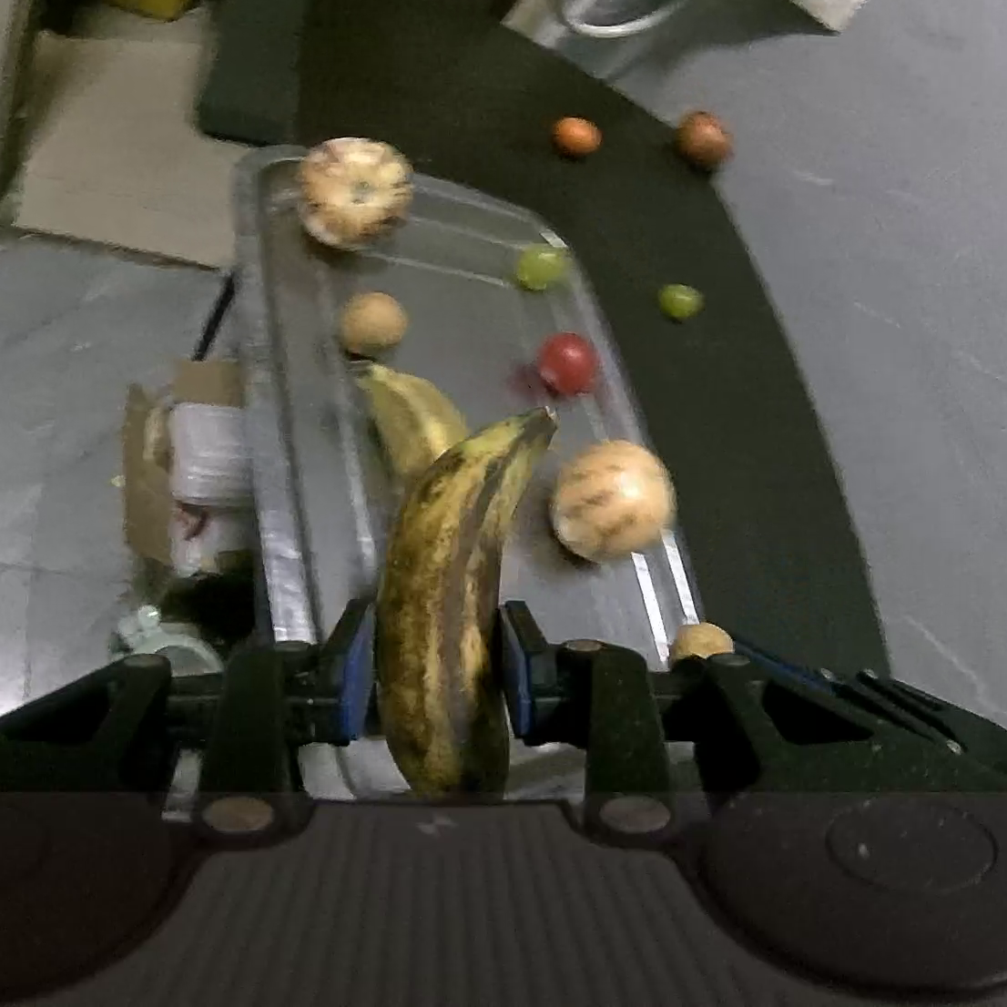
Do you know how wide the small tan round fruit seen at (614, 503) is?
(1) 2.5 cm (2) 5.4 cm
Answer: (2) 5.4 cm
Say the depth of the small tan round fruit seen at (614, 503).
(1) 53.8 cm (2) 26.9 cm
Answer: (2) 26.9 cm
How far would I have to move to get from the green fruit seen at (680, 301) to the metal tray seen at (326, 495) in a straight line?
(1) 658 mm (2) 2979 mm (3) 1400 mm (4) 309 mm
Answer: (4) 309 mm
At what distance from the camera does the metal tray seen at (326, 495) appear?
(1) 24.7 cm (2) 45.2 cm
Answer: (1) 24.7 cm
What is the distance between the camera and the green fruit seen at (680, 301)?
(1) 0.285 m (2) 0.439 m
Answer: (2) 0.439 m
